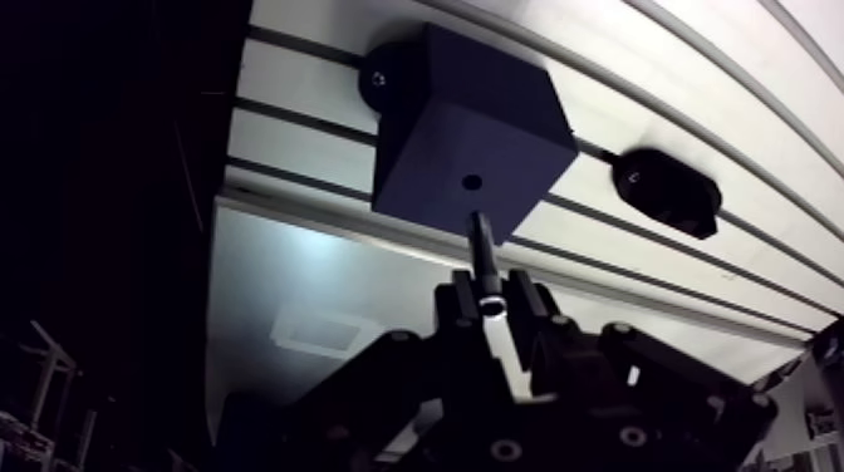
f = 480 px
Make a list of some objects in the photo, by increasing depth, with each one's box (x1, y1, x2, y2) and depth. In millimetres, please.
1. dark blue box: [372, 25, 578, 245]; 197 mm
2. black plastic part: [358, 41, 418, 113]; 243 mm
3. black plastic part: [613, 148, 722, 239]; 293 mm

